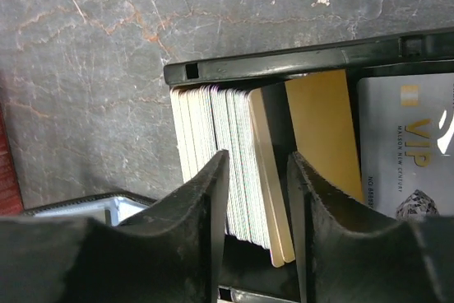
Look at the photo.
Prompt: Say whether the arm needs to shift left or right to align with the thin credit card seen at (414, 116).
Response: right

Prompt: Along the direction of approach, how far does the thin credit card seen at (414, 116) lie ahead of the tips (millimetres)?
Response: approximately 30 millimetres

